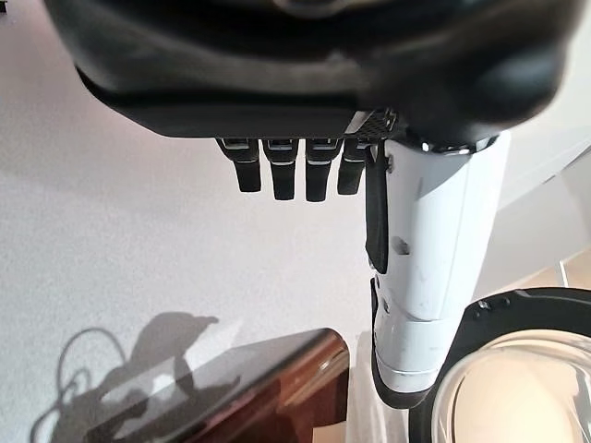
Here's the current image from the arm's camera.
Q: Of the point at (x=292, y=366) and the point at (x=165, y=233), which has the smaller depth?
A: The point at (x=292, y=366)
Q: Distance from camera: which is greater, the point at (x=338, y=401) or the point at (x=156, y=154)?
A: The point at (x=156, y=154)
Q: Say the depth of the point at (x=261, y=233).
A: 0.888 meters
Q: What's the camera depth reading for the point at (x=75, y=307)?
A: 0.562 meters
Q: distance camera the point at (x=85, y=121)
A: 0.816 meters
